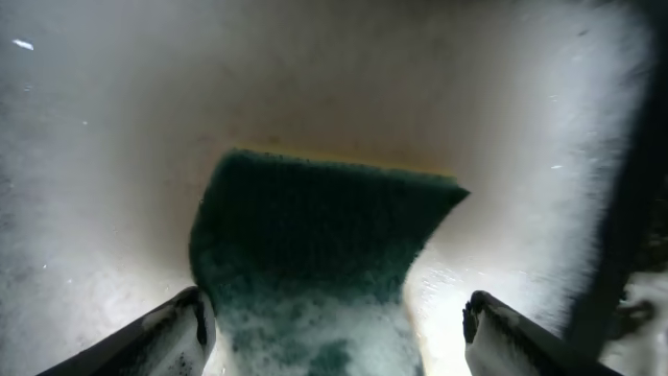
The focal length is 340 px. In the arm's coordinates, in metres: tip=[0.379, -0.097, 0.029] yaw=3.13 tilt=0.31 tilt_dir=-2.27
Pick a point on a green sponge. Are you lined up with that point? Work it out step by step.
Green sponge: pixel (312, 230)
Spot straight below the gripper: (332, 304)
Gap right in the image ≈ -0.005 m
Gap up in the image ≈ 0.023 m
Image right, in the arm's axes = (cos(yaw), sin(yaw)) = (cos(3.13), sin(3.13)) = (-1.000, 0.012)
Image up, in the arm's axes = (-sin(yaw), cos(yaw)) = (-0.012, -1.000)
Move = gap right · image right + gap up · image up = -0.005 · (-1.000, 0.012) + 0.023 · (-0.012, -1.000) = (0.005, -0.023) m
Target = tip + move = (0.379, -0.097) + (0.005, -0.023) = (0.384, -0.120) m
Distance to move = √(0.005² + (-0.023)²) = 0.024 m
Lined up (within 0.02 m)? 0.024 ≥ 0.02, so no
